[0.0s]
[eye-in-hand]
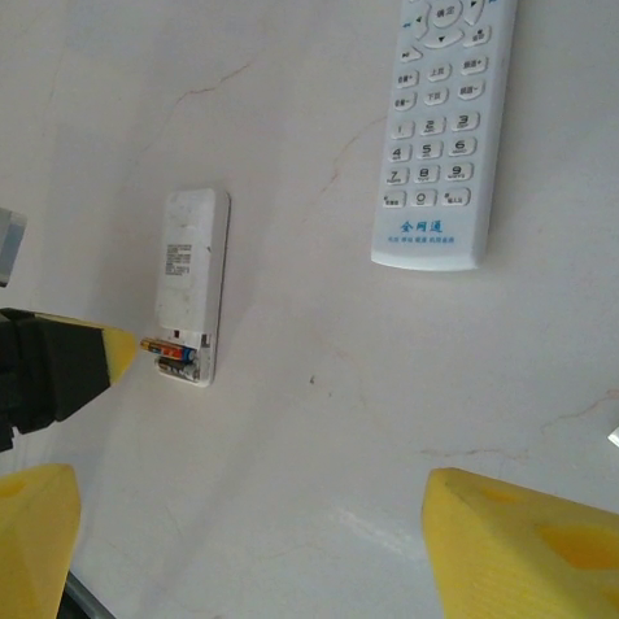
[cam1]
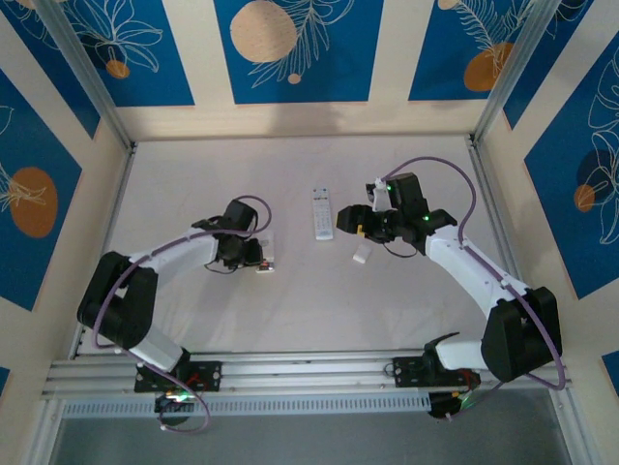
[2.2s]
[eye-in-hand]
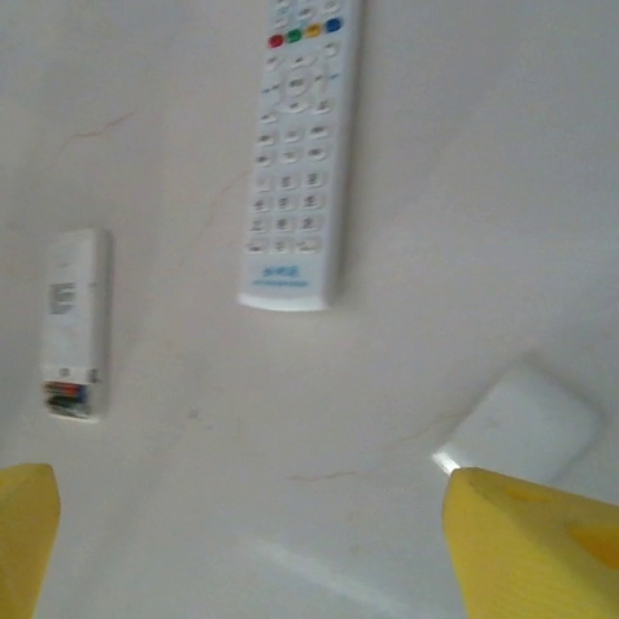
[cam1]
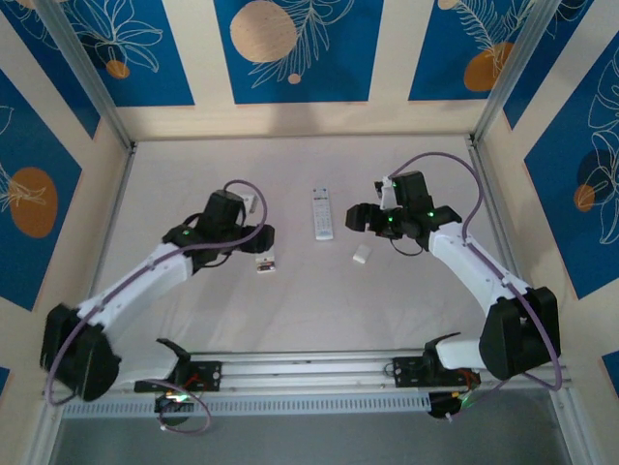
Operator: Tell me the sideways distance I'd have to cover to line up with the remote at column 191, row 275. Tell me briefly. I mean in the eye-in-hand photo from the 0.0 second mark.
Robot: My estimate is 3.8 centimeters left.
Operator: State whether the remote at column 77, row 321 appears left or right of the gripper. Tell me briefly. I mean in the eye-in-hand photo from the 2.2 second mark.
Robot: Left for the remote at column 77, row 321.
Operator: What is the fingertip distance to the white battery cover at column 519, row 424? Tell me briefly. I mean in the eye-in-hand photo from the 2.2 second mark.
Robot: It's 14.6 centimeters.
